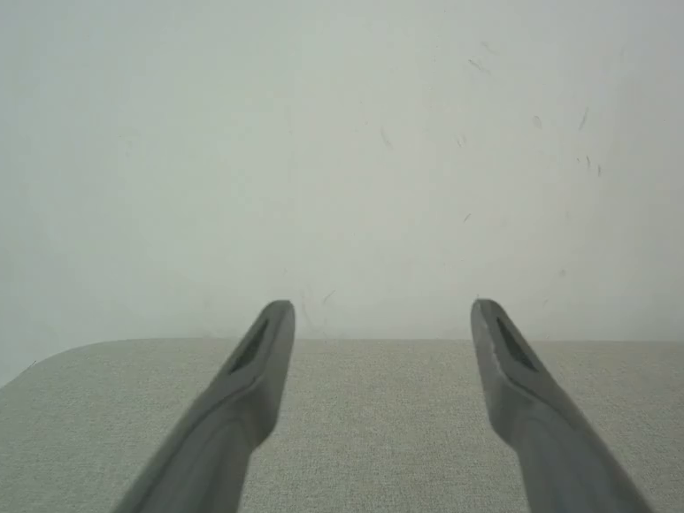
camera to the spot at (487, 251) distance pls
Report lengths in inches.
About 24.0 in
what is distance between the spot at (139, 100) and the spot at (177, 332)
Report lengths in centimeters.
About 33.3 cm
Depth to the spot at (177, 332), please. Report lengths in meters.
About 0.697 m
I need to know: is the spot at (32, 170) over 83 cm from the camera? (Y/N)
N
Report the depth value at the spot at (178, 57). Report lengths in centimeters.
About 55.9 cm
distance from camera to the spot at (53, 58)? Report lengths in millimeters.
About 573 mm
